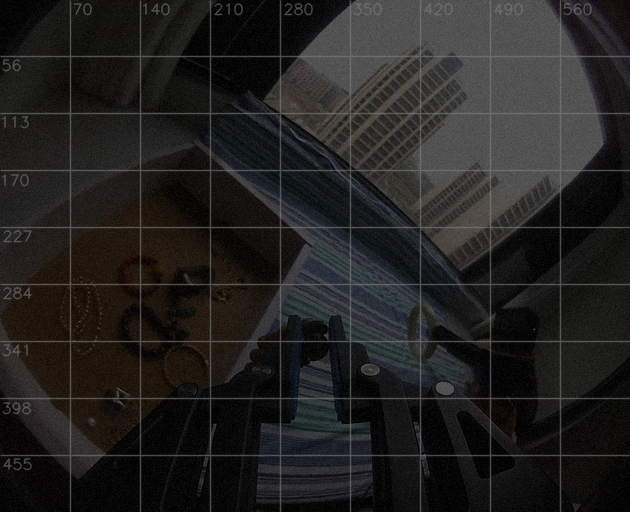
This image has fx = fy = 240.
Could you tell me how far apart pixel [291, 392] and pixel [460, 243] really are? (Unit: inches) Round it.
Measured point to point, pixel [291, 392] and pixel [460, 243] are 49 inches apart.
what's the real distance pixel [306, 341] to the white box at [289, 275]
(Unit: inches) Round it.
The distance of pixel [306, 341] from the white box at [289, 275] is about 10 inches.
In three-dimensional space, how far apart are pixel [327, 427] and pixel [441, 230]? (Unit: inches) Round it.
Measured point to point, pixel [327, 427] and pixel [441, 230] are 38 inches apart.
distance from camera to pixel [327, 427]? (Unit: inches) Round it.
The estimated depth of pixel [327, 427] from the camera is 14 inches.
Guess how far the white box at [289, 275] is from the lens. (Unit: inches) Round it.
The estimated depth of the white box at [289, 275] from the camera is 14 inches.
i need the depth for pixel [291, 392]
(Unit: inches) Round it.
From the viewpoint of this photo, pixel [291, 392] is 3 inches away.
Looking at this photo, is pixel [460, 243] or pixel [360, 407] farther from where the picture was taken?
Of pixel [460, 243] and pixel [360, 407], the one with the larger depth is pixel [460, 243].
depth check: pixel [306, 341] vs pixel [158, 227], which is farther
Given pixel [306, 341] and pixel [158, 227], the farther one from the lens is pixel [158, 227].
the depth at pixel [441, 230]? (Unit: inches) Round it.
The image puts pixel [441, 230] at a depth of 40 inches.
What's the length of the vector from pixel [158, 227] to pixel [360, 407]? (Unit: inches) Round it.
Taking depth into account, pixel [158, 227] and pixel [360, 407] are 16 inches apart.
